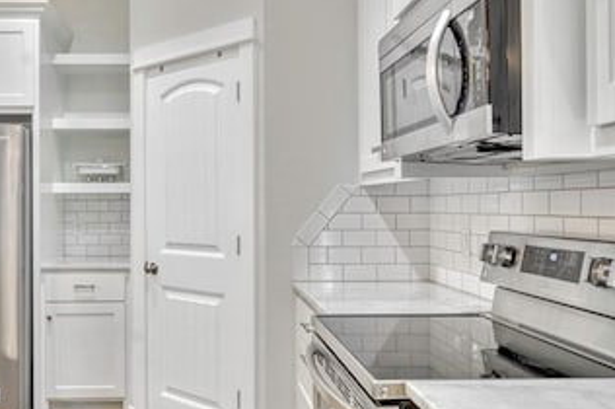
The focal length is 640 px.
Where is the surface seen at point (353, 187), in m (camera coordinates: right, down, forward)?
(0.19, -0.07, 2.89)

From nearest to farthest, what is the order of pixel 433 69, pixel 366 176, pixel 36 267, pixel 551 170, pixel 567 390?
pixel 567 390 < pixel 433 69 < pixel 551 170 < pixel 366 176 < pixel 36 267

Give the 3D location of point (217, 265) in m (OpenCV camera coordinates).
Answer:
(-0.44, 0.29, 2.99)

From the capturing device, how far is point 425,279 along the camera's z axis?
9.46ft

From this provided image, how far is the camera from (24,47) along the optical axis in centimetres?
351

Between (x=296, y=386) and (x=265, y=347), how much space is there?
0.71 ft

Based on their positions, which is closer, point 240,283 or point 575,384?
point 575,384

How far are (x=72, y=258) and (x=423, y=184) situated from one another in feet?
7.68

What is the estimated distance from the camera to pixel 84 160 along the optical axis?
4092 millimetres

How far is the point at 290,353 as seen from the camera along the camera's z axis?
9.37 ft

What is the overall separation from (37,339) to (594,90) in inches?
127

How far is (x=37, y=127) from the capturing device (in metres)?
3.50

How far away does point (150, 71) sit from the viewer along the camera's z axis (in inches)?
130

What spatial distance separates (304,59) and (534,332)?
1625 mm

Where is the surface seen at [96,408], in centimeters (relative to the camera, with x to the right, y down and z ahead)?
(-124, 119, 361)

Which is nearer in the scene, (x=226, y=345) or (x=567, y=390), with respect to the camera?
(x=567, y=390)

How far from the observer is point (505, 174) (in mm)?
2083

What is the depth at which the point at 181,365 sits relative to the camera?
3143mm

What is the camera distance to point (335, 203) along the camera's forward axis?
288 cm

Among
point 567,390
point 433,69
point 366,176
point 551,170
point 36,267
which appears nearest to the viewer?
point 567,390

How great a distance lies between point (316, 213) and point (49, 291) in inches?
66.9

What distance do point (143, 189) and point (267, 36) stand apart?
3.48ft
